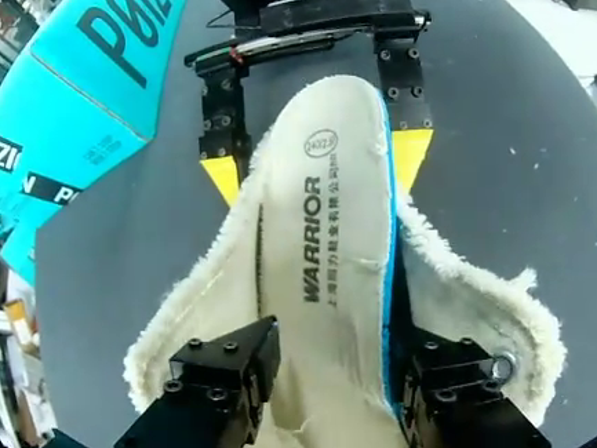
- Say the depth of point (477, 199).
[1] 2.4 in
[2] 3.7 in
[3] 8.4 in
[4] 5.5 in
- 4
- checking depth order, point (513, 76) or point (510, 258) nearer the camera?
[1] point (513, 76)
[2] point (510, 258)
- 2
- How far is point (152, 314) from where the picture was taken?
[1] 4.3 in
[2] 23.6 in
[3] 13.4 in
[4] 7.6 in
- 4
- What depth does the camera see point (304, 259) at?
[1] 4.5 in
[2] 8.8 in
- 1
- Checking: how far is point (513, 273) from point (477, 199)?
[1] 1.9 in
[2] 2.9 in
- 1
- Give me the range from the camera to point (513, 273).
[1] 2.6 in
[2] 9.0 in
[3] 1.4 in
[4] 4.9 in
- 4
